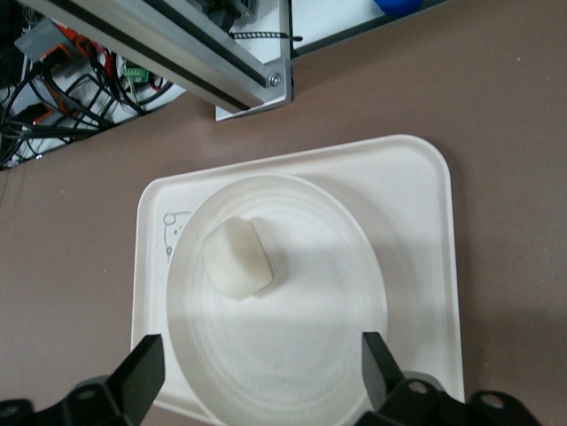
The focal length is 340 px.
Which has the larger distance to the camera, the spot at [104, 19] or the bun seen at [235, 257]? The bun seen at [235, 257]
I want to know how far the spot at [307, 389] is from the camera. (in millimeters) 254 mm
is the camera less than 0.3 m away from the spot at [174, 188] No
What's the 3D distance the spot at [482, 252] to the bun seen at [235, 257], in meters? 0.167 m
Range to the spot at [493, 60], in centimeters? 21.9 cm
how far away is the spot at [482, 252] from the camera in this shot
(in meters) 0.210 m
